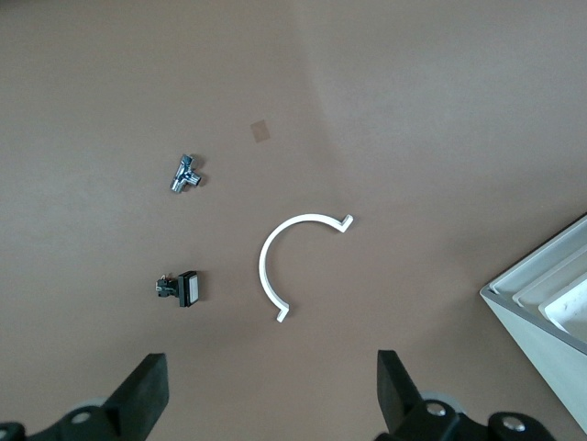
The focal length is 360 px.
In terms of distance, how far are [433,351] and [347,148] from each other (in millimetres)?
357

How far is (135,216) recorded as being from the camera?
0.56 metres

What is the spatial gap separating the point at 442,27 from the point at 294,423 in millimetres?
669

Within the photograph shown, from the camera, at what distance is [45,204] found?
559 millimetres

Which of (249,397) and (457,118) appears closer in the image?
(457,118)

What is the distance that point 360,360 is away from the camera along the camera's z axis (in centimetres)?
58.1

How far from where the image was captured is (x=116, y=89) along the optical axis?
1.774 feet

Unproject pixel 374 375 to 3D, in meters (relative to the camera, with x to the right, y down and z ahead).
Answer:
(0.129, 0.248, 0.583)

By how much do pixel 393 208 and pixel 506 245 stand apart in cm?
19.2

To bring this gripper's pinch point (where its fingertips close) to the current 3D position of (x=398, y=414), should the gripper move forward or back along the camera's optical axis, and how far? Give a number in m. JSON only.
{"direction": "back", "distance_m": 0.047}

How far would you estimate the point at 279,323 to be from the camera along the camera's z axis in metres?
0.58

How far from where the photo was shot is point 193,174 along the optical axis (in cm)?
54.1

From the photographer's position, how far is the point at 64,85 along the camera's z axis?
0.54 meters

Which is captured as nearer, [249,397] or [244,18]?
[244,18]

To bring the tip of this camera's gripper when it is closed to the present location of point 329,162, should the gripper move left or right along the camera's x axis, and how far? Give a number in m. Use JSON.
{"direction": "right", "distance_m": 0.062}

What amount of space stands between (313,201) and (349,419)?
1.209 feet

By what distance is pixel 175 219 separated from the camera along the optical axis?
1.838 ft

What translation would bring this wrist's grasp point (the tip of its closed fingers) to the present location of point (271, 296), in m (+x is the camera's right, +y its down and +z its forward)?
(-0.027, 0.049, 0.386)

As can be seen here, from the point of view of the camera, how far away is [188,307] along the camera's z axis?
21.56 inches

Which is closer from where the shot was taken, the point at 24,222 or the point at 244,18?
the point at 244,18

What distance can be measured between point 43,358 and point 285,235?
0.45 meters

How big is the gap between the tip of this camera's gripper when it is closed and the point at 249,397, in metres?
0.49

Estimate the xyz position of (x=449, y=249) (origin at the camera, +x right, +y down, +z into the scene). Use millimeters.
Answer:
(243, 39, 561)

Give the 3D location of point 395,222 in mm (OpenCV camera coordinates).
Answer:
(156, -3, 558)

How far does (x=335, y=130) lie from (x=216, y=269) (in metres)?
0.29
